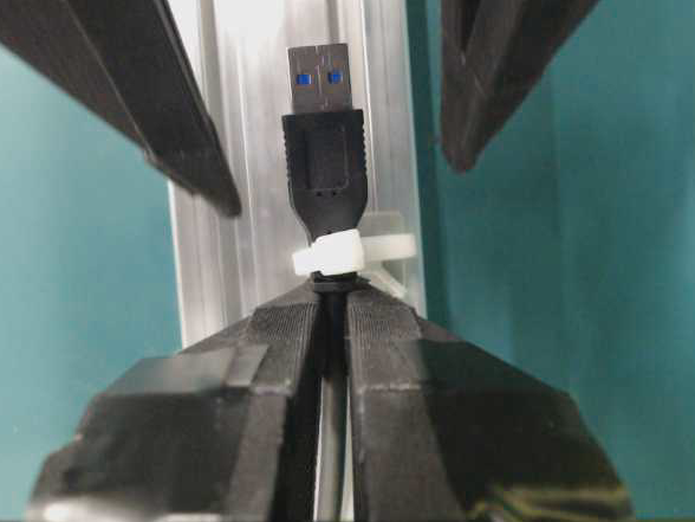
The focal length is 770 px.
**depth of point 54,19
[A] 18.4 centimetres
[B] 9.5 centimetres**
B

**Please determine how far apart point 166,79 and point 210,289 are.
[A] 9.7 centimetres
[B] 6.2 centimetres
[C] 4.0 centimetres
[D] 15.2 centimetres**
A

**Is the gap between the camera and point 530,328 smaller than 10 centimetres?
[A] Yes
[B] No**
B

